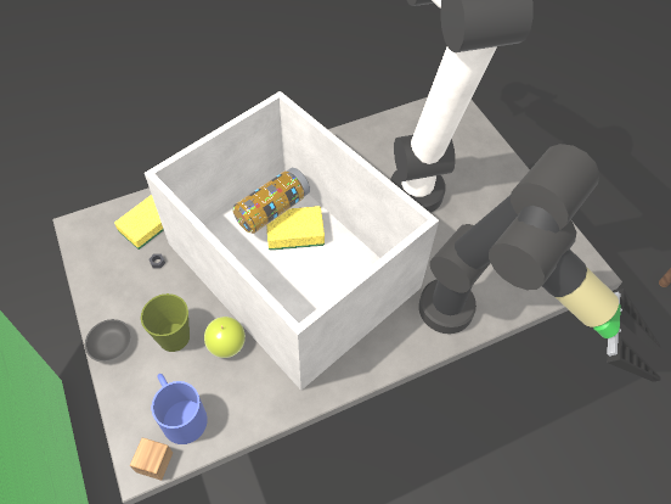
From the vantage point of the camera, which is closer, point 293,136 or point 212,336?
point 212,336

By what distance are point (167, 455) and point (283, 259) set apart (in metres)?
0.412

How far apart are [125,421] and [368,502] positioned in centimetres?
82.4

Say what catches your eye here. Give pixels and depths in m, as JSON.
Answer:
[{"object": "cube", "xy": [151, 458], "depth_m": 0.989}, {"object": "cup", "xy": [167, 320], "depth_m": 1.142}, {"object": "jar", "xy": [271, 200], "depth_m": 1.189}, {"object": "mug", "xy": [178, 410], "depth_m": 1.070}]

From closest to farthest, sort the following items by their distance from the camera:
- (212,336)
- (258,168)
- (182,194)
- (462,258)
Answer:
(462,258)
(212,336)
(182,194)
(258,168)

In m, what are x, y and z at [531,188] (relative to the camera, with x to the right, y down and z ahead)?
(0.236, -0.077, 0.767)

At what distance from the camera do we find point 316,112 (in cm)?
240.8

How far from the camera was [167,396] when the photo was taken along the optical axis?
103.5 cm

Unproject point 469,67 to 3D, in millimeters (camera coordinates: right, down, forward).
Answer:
(193, -265, 908)

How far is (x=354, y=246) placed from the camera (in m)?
1.255

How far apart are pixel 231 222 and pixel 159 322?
259 millimetres

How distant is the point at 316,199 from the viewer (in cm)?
130.7

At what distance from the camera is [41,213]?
212.6 cm

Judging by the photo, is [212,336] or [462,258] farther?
[212,336]

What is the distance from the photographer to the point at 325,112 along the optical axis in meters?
2.409

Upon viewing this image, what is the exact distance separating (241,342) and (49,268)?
1.188 metres

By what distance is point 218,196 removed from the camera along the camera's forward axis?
1241 millimetres

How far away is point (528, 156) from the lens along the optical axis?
231.1 cm
